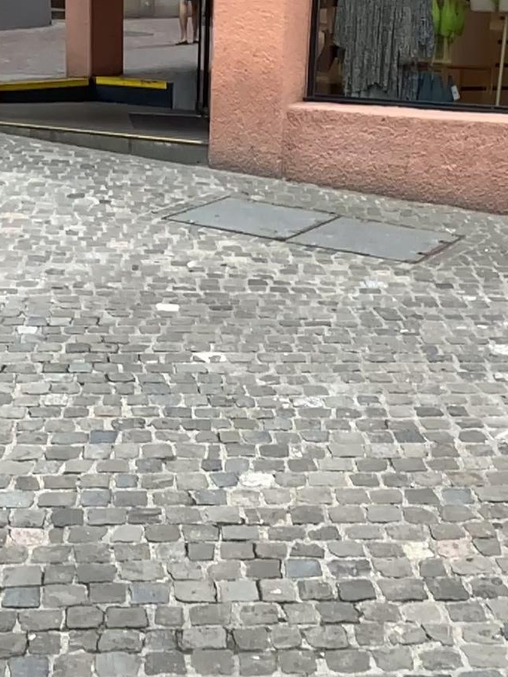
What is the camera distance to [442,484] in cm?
350

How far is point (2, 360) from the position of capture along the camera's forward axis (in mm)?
4311

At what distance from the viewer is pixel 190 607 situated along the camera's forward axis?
2848mm

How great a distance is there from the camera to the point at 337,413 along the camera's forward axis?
3969mm

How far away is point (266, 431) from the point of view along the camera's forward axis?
3.82 metres

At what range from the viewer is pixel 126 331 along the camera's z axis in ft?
15.3
